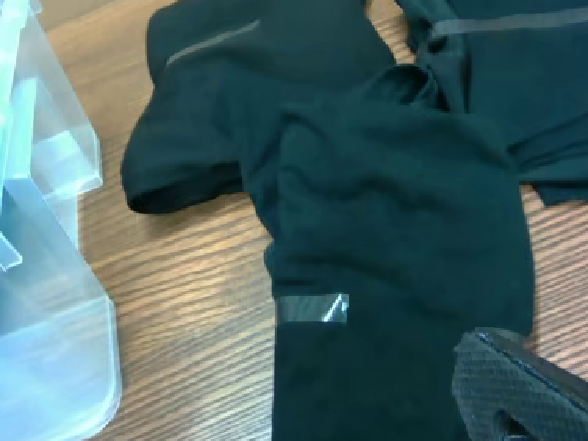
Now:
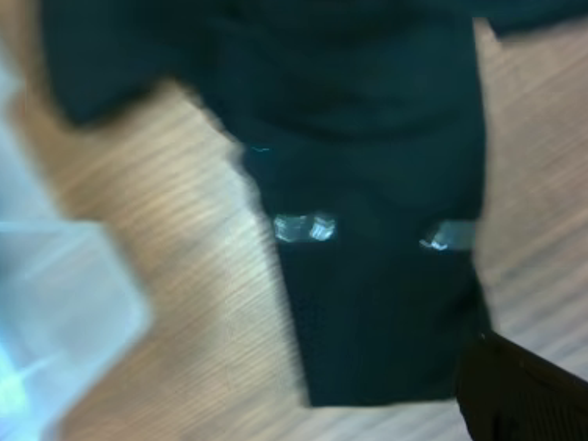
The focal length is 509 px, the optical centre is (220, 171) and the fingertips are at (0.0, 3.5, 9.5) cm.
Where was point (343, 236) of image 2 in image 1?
[355, 321]
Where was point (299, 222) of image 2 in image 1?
[309, 303]
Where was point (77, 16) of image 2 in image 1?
[172, 113]
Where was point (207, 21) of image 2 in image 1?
[273, 121]
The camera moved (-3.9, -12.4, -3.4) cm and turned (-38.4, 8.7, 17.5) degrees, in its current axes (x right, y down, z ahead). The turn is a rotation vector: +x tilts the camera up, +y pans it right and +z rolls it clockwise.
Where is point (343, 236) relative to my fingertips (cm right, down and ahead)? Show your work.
In image 1: (355, 321)
Lens distortion: small
Corrected for the turn = (355, 321) rotated by (38.4, -8.7, -17.5) degrees = (263, -67)
Parallax in y = -67 - 236 = -303 px
Pixels from centre = -67 - 171 = -238 px
Depth = (focal length × move down - pixels from centre × move ahead) / parallax = (509 × (-12.4) - (-238) × (-3.4)) / (-303) = (-6311.6 - 809.2) / (-303) = -7120.8 / (-303) = 23.5 cm
Right of the camera = (x - centre x) × depth / focal length = (343 - 220) × 23.5 / 509 = 5.7 cm
Down from the camera = (y - centre y) × depth / focal length = (236 - 171) × 23.5 / 509 = 3.0 cm
From the fingertips = (right, down, depth) - fingertips = (5.7, 3.0, 23.5) - (0.0, 3.5, 9.5) = (5.7, -0.5, 14.0) cm
Between the fingers? no
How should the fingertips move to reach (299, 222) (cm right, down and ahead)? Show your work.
In image 1: (309, 303)
Lens distortion: small
Corrected for the turn = (309, 303) rotated by (38.4, -8.7, -17.5) degrees = (214, -72)
Parallax in y = -72 - 222 = -294 px
Pixels from centre = -72 - 171 = -243 px
Depth = (focal length × move down - pixels from centre × move ahead) / parallax = (509 × (-12.4) - (-243) × (-3.4)) / (-294) = (-6311.6 - 826.2) / (-294) = -7137.8 / (-294) = 24.3 cm
Right of the camera = (x - centre x) × depth / focal length = (299 - 220) × 24.3 / 509 = 3.8 cm
Down from the camera = (y - centre y) × depth / focal length = (222 - 171) × 24.3 / 509 = 2.4 cm
From the fingertips = (right, down, depth) - fingertips = (3.8, 2.4, 24.3) - (0.0, 3.5, 9.5) = (3.8, -1.1, 14.8) cm
Between the fingers? no
